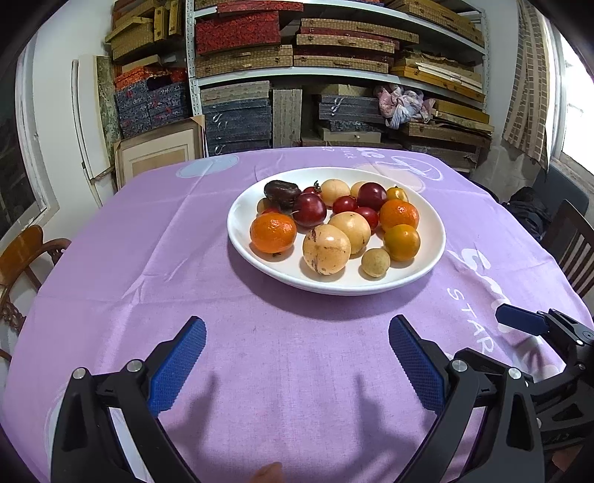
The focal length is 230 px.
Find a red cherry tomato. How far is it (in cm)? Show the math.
Position in the image: (345, 203)
Edge pixels: (332, 206), (356, 202)
Apparent span = sqrt((356 - 332)**2 + (206 - 202)**2) = 24 px
True span ~ 3.0 cm
Distance = focal length * true span / apparent span = 230 * 3.0 / 24 = 28.8 cm
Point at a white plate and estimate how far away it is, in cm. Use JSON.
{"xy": [238, 227], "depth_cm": 24.7}
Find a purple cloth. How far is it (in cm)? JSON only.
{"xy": [297, 378], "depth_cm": 15.0}
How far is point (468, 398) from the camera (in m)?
0.046
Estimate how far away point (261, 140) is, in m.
1.205
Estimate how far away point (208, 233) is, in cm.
28.7
